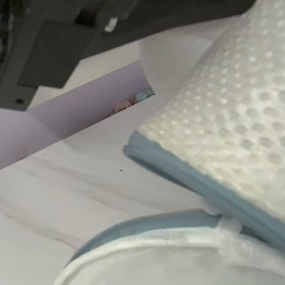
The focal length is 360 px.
Measured from the camera, pixel <184, 99> is 13.3 cm away.
From where the picture was taken, pixel <176, 165> is about 12.3 cm away.
From the camera's viewpoint, the closer of pixel <133, 272> and pixel <207, 131> is pixel <207, 131>.
